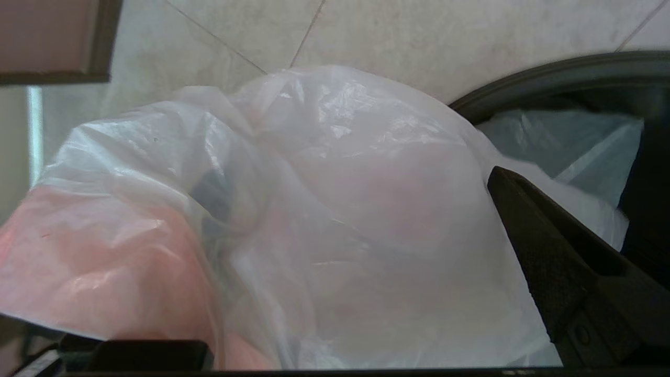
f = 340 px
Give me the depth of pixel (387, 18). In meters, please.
Roughly 0.40 m.

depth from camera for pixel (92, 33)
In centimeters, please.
Somewhere near 55 cm.

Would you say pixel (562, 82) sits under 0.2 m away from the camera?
yes

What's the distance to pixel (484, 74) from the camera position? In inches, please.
15 in.

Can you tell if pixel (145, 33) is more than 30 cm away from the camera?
yes

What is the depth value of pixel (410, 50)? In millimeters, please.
Approximately 401 mm.

